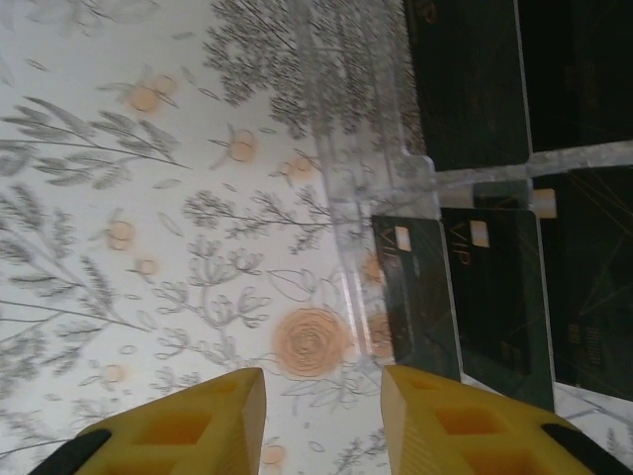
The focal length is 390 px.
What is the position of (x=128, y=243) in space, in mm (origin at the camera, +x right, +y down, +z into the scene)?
(-88, 3, 178)

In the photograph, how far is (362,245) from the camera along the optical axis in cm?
20.3

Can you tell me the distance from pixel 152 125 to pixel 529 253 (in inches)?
6.63

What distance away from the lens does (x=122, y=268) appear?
178 mm

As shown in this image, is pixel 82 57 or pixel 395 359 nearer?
pixel 82 57

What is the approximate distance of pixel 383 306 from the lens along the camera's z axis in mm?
210

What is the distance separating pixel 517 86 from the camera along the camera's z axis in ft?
0.443

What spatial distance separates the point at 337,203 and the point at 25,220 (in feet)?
0.464

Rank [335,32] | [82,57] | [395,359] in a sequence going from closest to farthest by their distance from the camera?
[82,57] → [335,32] → [395,359]

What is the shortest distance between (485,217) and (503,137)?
0.109 feet

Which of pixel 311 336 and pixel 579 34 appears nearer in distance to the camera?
pixel 579 34

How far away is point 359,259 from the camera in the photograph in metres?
0.203

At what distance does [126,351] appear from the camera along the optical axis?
18.4 cm

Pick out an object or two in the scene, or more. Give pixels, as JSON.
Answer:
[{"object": "clear tiered rack", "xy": [366, 168]}]

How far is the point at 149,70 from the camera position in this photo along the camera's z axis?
6.68 inches

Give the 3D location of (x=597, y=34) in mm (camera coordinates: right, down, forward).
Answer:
(91, -66, 125)

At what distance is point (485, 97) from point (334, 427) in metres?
0.181

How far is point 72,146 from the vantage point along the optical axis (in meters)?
0.167
